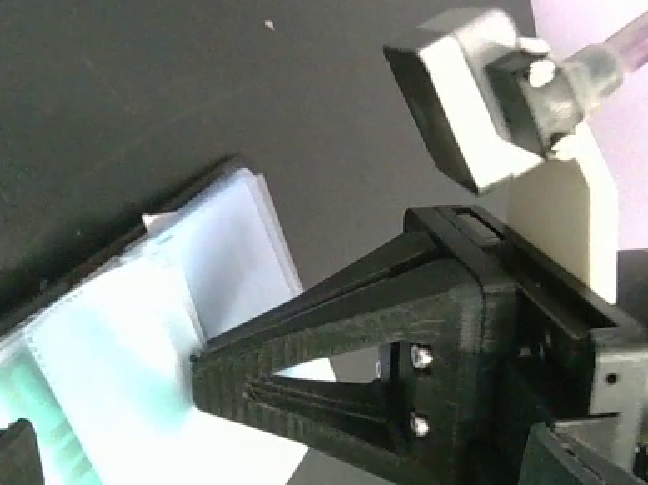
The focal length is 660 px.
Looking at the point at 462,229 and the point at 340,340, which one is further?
the point at 462,229

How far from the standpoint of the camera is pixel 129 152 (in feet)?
0.657

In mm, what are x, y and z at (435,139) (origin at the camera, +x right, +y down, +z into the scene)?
(28, -26, 170)

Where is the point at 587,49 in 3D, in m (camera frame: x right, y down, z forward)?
(0.058, -0.043, 0.147)

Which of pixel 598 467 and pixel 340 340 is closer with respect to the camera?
pixel 598 467

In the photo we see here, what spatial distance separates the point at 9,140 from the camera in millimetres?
166

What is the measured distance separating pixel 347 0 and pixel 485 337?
0.756 feet

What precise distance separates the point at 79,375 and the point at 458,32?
12.2cm

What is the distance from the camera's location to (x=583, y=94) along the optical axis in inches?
5.70

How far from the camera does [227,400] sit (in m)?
0.177

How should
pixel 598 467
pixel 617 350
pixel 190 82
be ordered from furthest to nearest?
1. pixel 190 82
2. pixel 617 350
3. pixel 598 467

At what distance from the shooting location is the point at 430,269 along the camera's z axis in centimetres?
17.9

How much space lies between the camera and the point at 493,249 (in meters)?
0.187

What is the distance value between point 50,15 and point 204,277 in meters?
0.089

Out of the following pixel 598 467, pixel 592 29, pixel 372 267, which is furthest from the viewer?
pixel 592 29

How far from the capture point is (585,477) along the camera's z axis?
0.256 ft

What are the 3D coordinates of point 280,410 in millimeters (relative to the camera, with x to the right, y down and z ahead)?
(-12, 46, 178)

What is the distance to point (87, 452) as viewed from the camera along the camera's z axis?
0.160m

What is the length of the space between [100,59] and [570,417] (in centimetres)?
16.1

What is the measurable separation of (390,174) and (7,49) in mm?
224

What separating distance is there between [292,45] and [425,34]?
5.44 inches

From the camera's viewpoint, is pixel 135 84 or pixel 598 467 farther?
pixel 135 84

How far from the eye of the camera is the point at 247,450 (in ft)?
0.646
